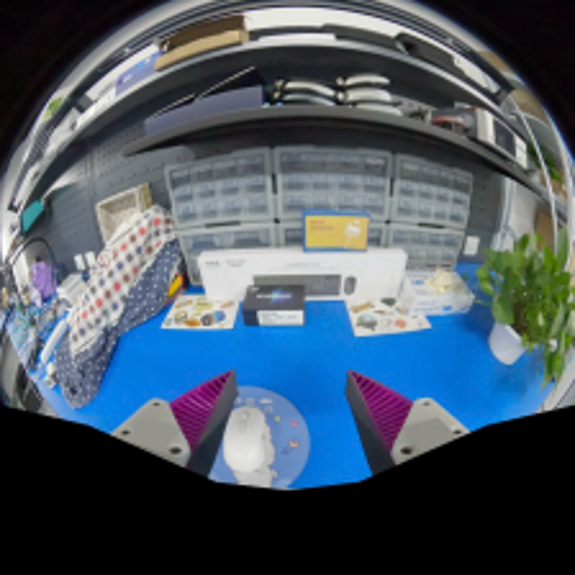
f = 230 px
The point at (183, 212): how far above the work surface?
246 mm
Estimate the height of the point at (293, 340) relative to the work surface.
0 mm
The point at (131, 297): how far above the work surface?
84 mm
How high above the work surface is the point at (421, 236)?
161 mm
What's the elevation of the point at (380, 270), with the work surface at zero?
91 mm
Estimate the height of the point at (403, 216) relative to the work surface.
217 mm
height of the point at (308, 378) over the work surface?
0 mm
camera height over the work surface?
368 mm
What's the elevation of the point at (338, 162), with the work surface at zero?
344 mm
